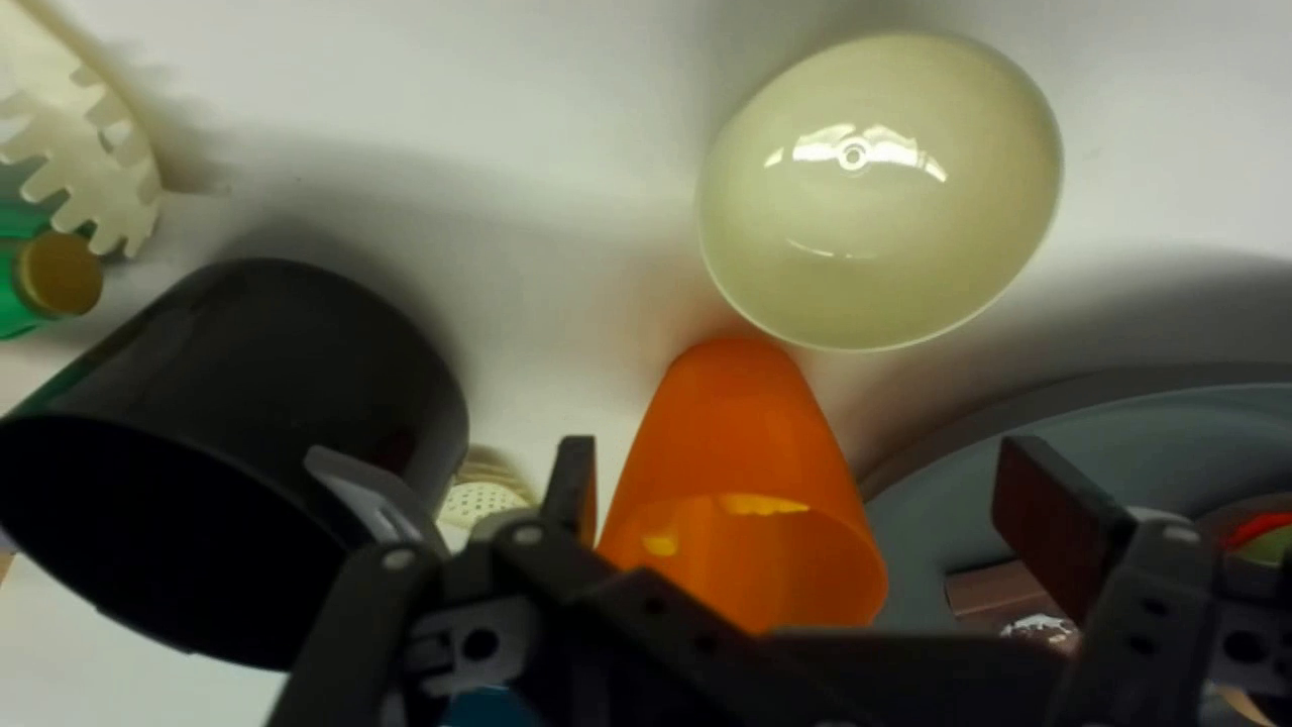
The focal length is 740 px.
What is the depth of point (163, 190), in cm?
23.0
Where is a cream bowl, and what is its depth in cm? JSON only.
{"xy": [877, 192], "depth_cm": 19.1}
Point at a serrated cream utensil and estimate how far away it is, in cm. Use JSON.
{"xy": [80, 132], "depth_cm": 20.9}
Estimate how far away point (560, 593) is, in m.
0.096
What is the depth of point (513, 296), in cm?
24.3
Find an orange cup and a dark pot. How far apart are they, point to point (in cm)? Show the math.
Orange cup: pixel (742, 435), depth: about 20.2 cm
Dark pot: pixel (278, 353), depth: about 19.7 cm
Gap in the image plane: about 12.6 cm
Depth gap = 20.2 - 19.7 = 0.5 cm
Straight-line distance = sqrt(gap in the image plane^2 + depth gap^2) = sqrt(12.6^2 + 0.5^2) = 12.6 cm
